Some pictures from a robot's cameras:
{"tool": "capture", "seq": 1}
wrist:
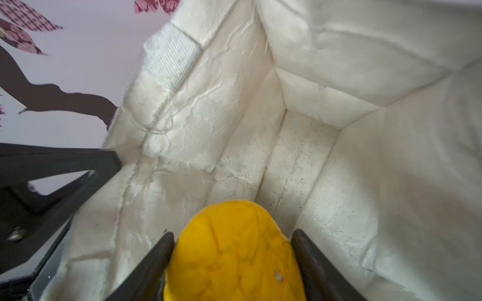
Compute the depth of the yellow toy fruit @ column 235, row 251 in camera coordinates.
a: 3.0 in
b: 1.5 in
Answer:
a
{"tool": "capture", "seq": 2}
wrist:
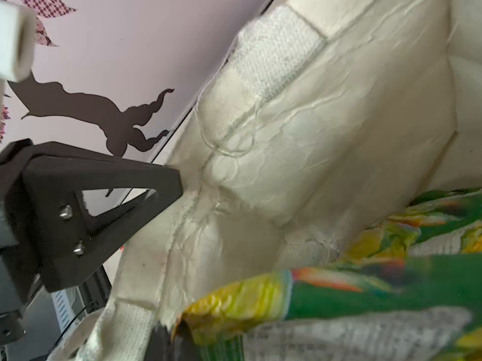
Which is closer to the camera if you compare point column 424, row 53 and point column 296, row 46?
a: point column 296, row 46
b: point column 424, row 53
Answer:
a
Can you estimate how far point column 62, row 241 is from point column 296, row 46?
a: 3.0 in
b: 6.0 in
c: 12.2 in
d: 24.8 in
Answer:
b
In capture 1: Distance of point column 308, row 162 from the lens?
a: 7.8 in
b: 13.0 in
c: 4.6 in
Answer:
b
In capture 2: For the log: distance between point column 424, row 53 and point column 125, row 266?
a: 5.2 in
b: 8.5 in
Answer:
b
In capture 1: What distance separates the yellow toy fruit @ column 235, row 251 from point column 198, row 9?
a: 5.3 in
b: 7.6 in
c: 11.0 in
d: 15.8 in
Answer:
a
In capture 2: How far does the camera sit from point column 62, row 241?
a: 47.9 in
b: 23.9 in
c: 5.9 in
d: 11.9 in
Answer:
c
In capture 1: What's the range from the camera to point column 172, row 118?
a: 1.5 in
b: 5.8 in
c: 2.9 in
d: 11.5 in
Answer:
b
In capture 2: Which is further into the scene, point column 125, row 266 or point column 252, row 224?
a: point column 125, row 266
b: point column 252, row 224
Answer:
b
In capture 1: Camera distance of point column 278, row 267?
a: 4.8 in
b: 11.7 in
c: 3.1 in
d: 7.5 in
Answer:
c
